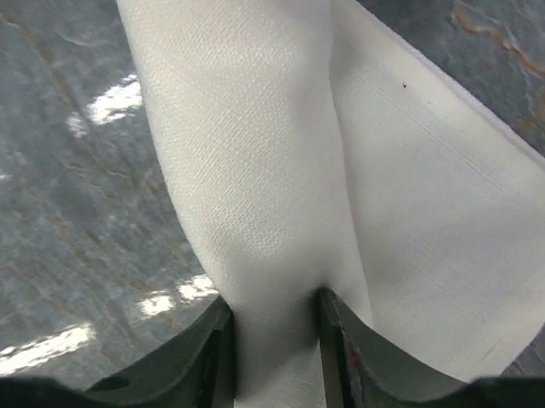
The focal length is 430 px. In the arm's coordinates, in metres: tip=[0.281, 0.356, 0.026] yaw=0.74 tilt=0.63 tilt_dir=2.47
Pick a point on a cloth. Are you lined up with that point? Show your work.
Cloth: pixel (327, 160)
Where the gripper would land if it went straight down: (279, 301)
Error right in the image ≈ 0.016 m
Error up in the image ≈ 0.048 m
Image right, in the arm's axes = (cos(yaw), sin(yaw)) = (cos(0.74), sin(0.74)) = (0.738, 0.674)
Image up, in the arm's axes = (-sin(yaw), cos(yaw)) = (-0.674, 0.738)
Move = error right × image right + error up × image up = 0.016 × (0.738, 0.674) + 0.048 × (-0.674, 0.738) = (-0.021, 0.046) m
New position = tip + move = (0.281, 0.356) + (-0.021, 0.046) = (0.260, 0.402) m
Distance to move = √((-0.021)² + 0.046²) = 0.051 m
Lined up (within 0.02 m)? 0.051 ≥ 0.02, so no
